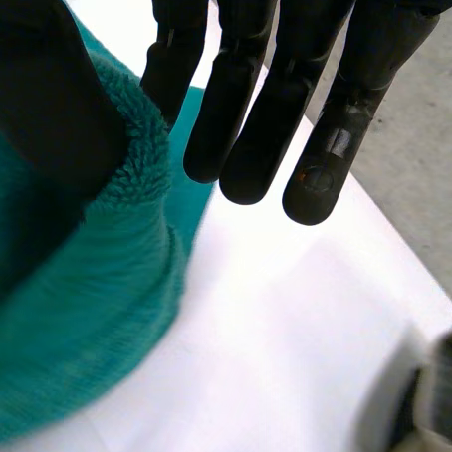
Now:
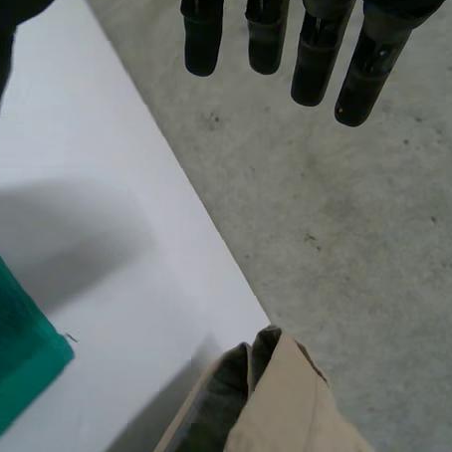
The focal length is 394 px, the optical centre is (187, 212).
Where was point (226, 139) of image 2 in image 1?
[391, 138]
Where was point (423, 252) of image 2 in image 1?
out of view
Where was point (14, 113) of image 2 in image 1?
hidden
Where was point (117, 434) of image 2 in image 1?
[365, 398]
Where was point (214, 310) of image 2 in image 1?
[407, 298]
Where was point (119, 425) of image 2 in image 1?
[365, 391]
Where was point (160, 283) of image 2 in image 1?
[362, 278]
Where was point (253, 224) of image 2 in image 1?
[428, 214]
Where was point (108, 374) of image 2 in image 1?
[347, 353]
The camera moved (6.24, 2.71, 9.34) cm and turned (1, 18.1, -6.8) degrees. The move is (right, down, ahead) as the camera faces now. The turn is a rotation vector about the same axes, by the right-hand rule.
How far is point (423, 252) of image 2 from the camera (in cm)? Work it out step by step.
Match in image 1: out of view, so can't triangulate
Estimated depth ≈ 48.1 cm
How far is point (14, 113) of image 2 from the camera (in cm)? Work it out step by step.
Match in image 1: hidden, so can't triangulate
Estimated depth ≈ 29.6 cm
